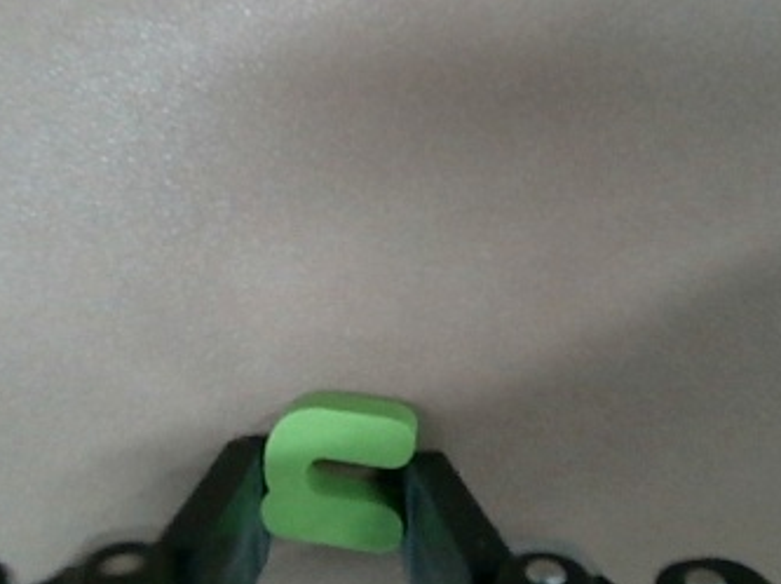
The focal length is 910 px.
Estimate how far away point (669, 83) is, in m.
0.147
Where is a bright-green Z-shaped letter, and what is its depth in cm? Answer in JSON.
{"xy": [317, 505], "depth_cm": 14.7}
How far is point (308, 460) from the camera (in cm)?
14.6
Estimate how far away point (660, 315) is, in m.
0.150
